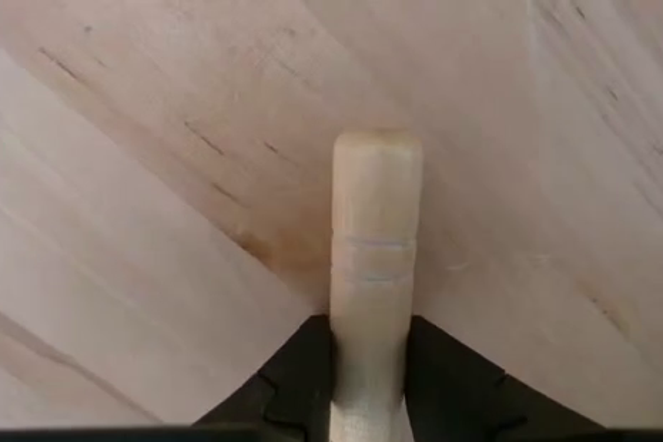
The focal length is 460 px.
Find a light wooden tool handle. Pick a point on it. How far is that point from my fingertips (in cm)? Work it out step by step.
Where the fingertips would meet: at (368, 341), depth ≈ 11.0 cm
Light wooden tool handle: at (377, 156), depth ≈ 8.2 cm
Forward = object depth - fingertip depth = 8.2 - 11.0 = -2.8 cm
Right of the fingertips ≈ -0.1 cm
Down from the fingertips ≈ -3.8 cm
Total distance = sqrt(forward^2 + right^2 + down^2) = sqrt((-2.8)^2 + (-0.1)^2 + (-3.8)^2) = 4.7 cm
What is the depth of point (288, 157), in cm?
10.2
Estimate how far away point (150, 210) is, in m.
0.101
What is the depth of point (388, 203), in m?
0.084
